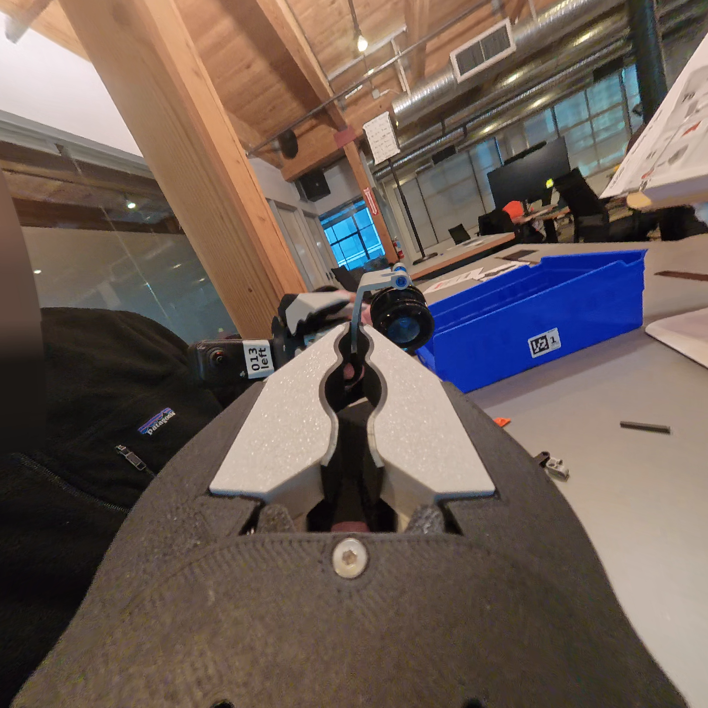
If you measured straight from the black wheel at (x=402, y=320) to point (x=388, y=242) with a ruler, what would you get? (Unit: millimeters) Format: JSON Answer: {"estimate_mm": 5218}
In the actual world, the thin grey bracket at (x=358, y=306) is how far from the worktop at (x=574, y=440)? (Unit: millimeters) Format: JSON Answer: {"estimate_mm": 267}
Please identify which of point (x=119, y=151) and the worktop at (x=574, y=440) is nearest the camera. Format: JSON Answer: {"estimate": "worktop at (x=574, y=440)"}
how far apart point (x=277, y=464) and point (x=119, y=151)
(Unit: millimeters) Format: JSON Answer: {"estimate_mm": 3135}
